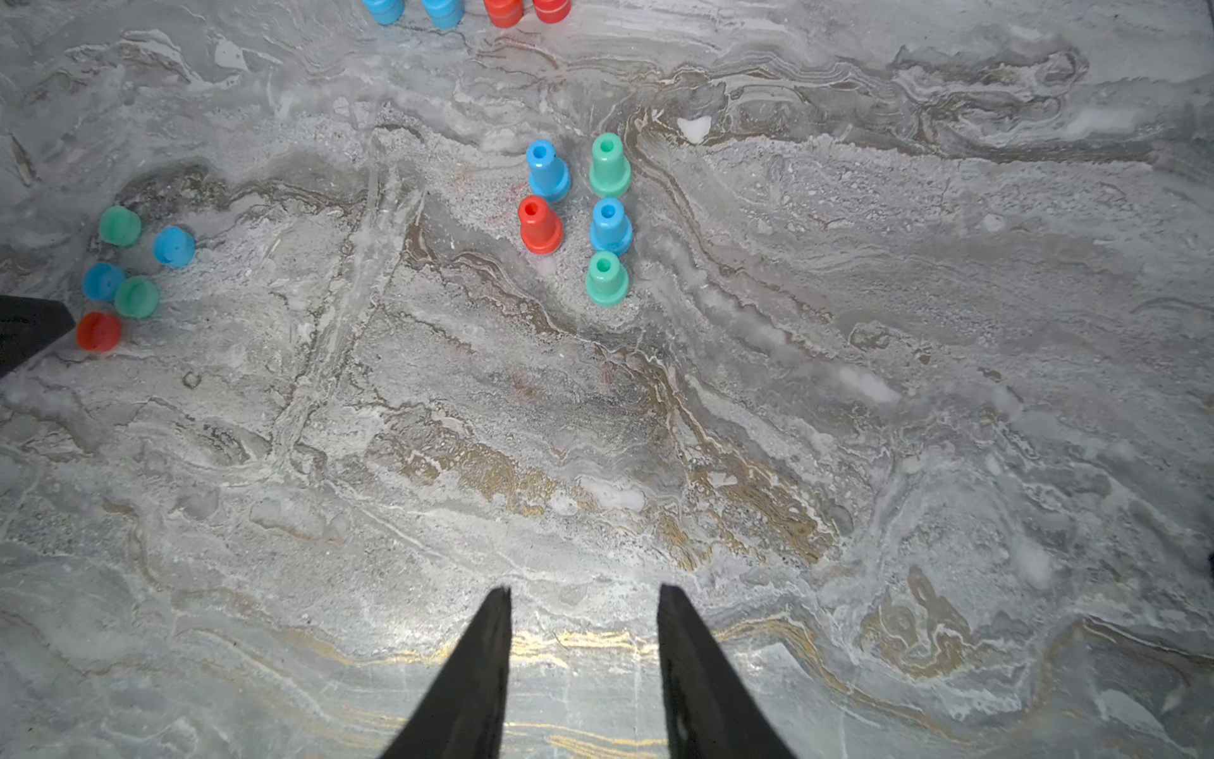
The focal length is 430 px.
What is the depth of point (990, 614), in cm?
21.8
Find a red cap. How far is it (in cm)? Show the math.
Pixel: (541, 222)
Opposite edges: (537, 196), (544, 255)
Span in pixels = √((544 − 537)² + (255 − 196)²) = 59 px
Actual span ≈ 3.3 cm
Depth = focal length × actual span / span in pixels = 430 × 3.3 / 59 = 24.1 cm
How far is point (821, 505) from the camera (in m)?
0.23
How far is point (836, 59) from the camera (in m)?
0.27
